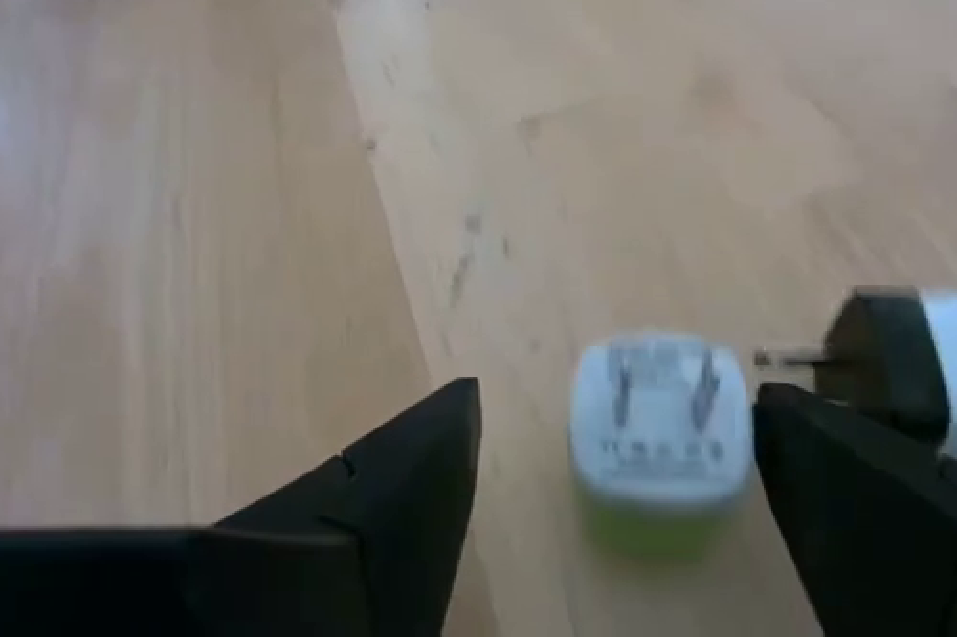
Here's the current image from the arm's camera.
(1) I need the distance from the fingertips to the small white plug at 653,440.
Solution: 1.8 centimeters
